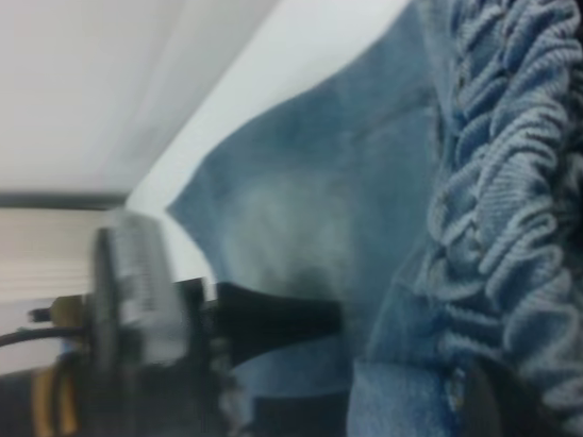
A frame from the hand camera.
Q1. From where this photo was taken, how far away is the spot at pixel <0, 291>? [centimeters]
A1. Looks like 99.2 cm.

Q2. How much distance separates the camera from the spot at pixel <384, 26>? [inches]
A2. Roughly 13.6 in.

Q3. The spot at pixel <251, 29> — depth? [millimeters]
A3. 582 mm, roughly.

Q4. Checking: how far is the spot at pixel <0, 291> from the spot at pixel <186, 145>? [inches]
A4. About 18.0 in, straight-line.

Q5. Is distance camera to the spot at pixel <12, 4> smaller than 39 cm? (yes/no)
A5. No

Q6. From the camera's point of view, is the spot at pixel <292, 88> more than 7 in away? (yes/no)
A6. Yes

